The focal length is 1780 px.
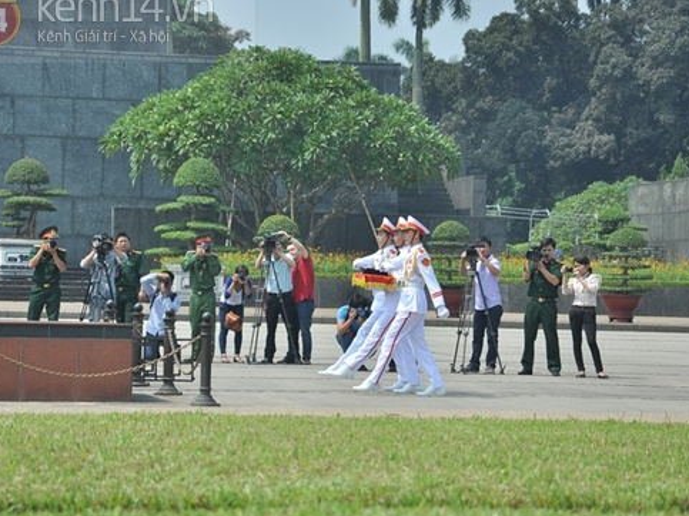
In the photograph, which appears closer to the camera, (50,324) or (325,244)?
(50,324)

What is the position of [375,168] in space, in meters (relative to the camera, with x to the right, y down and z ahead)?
(0.86, -2.44, 48.59)

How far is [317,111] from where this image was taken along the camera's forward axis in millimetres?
47599

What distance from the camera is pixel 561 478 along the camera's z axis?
10.9 meters

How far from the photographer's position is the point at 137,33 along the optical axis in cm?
5434

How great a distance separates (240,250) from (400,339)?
2866cm

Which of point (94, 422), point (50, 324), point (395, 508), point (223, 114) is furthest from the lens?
point (223, 114)

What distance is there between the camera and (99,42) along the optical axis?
53745mm

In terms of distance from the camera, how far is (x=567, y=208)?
70.7 metres

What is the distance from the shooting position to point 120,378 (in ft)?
54.6

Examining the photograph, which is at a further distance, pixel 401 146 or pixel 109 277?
pixel 401 146

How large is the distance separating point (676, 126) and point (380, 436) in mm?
67818

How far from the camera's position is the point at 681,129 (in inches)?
3111

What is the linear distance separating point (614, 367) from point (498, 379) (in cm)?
407

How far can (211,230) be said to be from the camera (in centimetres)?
4582

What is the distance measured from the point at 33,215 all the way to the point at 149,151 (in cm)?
370

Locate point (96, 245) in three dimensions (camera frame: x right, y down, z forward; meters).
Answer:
(-2.95, -0.14, 21.12)

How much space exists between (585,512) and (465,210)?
51.5 m

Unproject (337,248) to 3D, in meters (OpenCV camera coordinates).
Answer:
(-0.22, -0.28, 53.69)

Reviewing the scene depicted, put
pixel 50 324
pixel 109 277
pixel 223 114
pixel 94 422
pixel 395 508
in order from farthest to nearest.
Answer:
pixel 223 114
pixel 109 277
pixel 50 324
pixel 94 422
pixel 395 508

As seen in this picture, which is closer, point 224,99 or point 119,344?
point 119,344

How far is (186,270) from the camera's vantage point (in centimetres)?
2172

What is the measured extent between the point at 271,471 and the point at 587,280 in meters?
11.9
